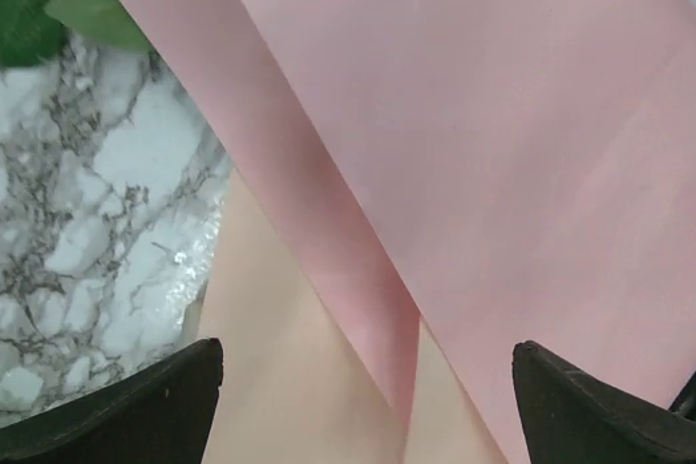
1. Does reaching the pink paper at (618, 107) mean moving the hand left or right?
right
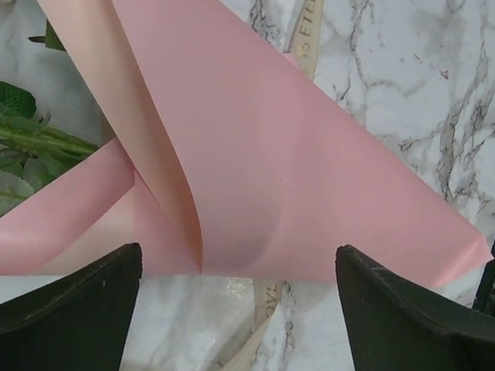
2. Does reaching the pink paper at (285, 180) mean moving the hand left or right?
right
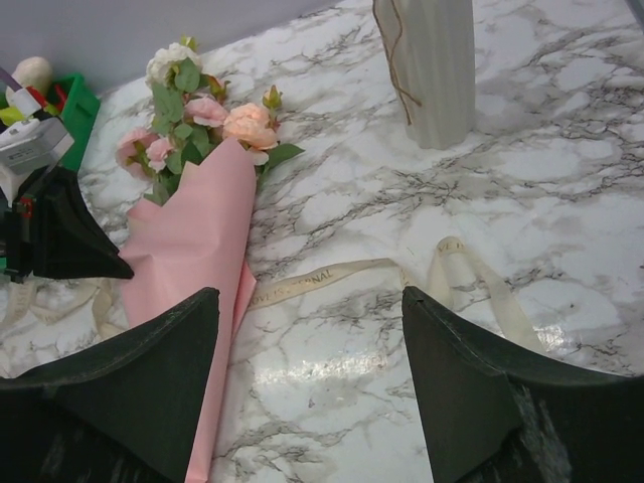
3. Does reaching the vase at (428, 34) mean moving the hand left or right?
right
